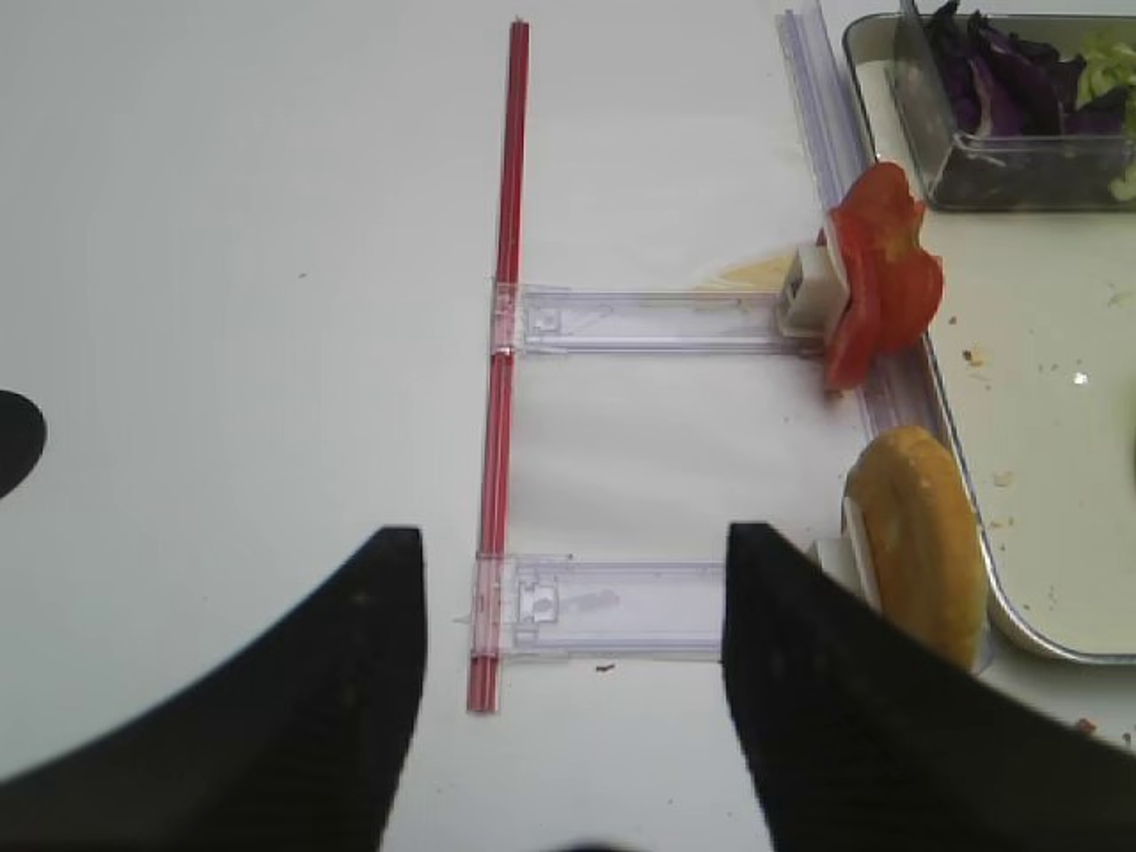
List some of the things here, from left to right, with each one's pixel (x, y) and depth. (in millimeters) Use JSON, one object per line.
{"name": "black round object", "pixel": [22, 425], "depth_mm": 374}
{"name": "red rod", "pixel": [483, 677], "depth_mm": 318}
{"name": "clear plastic rail", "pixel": [551, 320], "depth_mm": 407}
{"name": "red tomato slice", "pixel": [851, 350], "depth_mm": 348}
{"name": "red tomato slice", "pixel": [879, 217], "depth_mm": 383}
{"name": "bread bun", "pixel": [920, 519], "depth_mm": 257}
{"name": "clear plastic container", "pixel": [957, 171], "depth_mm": 432}
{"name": "purple lettuce", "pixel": [998, 84], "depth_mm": 450}
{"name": "white tray", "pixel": [1033, 332], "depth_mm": 402}

